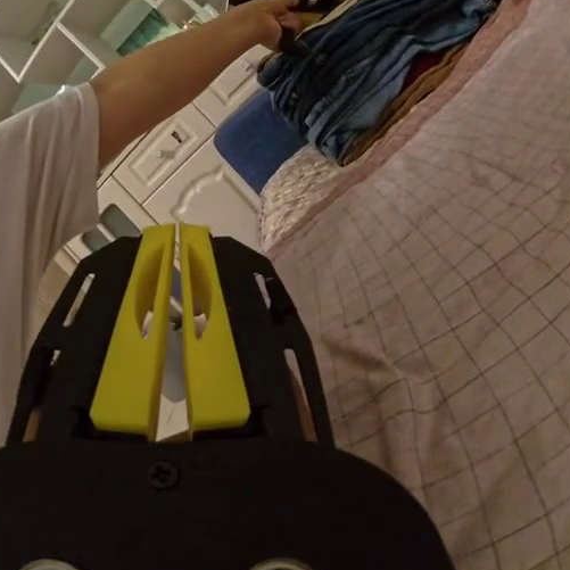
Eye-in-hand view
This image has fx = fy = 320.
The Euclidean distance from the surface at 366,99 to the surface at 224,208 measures 110.2 centimeters.
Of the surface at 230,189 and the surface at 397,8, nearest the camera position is the surface at 397,8.
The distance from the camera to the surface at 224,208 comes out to 158.6 centimeters.
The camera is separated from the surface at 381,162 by 47.0 centimeters.
